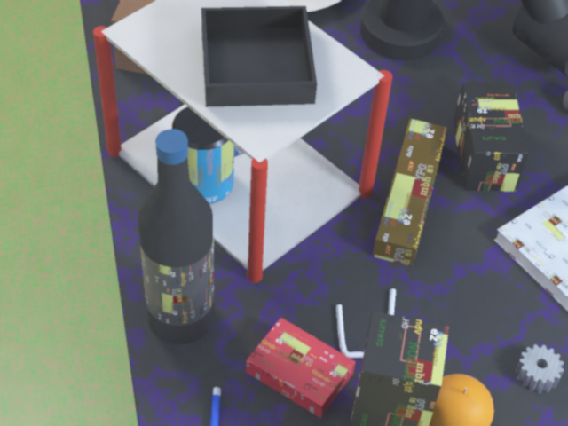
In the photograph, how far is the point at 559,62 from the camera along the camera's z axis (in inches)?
57.24

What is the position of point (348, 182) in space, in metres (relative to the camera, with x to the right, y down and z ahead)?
(0.081, -0.039, 1.387)

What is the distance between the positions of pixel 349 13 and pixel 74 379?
0.892m

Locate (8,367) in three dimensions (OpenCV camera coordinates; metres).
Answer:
(-0.515, 0.290, 2.048)

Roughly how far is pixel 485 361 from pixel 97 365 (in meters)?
1.012

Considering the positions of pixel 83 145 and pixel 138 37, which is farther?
pixel 83 145

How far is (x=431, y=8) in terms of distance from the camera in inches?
61.20

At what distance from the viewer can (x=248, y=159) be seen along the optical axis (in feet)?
4.602

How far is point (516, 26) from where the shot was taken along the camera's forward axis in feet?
4.867

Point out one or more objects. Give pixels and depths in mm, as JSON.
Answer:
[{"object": "tray", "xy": [257, 56], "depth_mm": 1228}]

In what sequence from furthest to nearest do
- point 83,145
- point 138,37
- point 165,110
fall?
point 83,145 > point 165,110 > point 138,37

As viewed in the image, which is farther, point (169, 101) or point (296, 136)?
point (169, 101)

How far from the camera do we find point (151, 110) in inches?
57.29

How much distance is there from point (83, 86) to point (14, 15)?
0.986ft

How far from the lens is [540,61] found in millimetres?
1548

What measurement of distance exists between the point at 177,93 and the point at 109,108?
6.76 inches

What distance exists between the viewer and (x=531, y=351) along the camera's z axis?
1223mm

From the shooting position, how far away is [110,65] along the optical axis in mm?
1280
